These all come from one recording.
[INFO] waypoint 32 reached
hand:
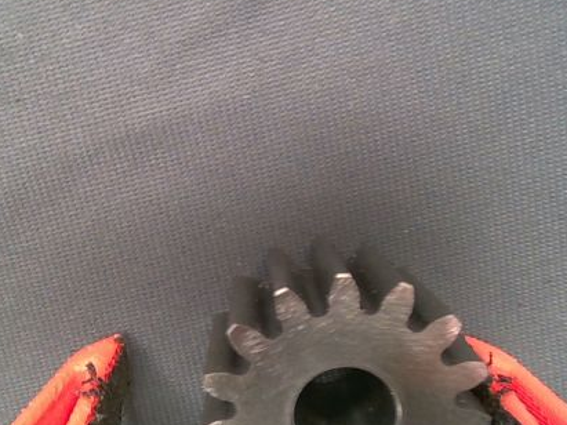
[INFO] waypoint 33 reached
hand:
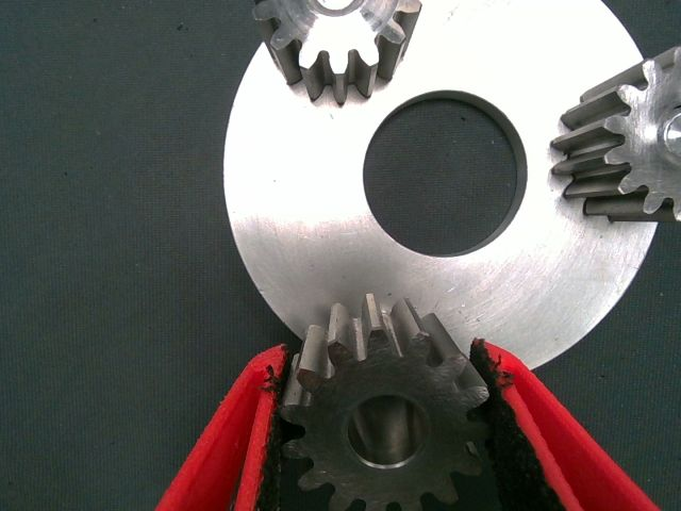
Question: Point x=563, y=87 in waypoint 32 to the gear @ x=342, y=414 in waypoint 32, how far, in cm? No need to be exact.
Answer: Around 7 centimeters.

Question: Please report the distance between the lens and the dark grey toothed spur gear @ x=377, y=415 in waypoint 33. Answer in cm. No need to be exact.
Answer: Around 9 centimeters.

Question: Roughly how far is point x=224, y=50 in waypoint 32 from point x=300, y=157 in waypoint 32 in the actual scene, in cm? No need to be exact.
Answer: I'd say 2 centimeters.

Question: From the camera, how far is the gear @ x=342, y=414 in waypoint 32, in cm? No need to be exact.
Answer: The gear @ x=342, y=414 in waypoint 32 sits about 9 centimeters away.

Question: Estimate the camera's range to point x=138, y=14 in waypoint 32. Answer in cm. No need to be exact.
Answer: Point x=138, y=14 in waypoint 32 sits about 9 centimeters away.

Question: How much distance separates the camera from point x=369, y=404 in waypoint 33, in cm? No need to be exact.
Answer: Point x=369, y=404 in waypoint 33 sits about 9 centimeters away.

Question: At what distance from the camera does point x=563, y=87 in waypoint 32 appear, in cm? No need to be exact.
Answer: It's 10 centimeters away.

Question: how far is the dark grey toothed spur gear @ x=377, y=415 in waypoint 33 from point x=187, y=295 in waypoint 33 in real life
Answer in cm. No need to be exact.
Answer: Approximately 8 centimeters.

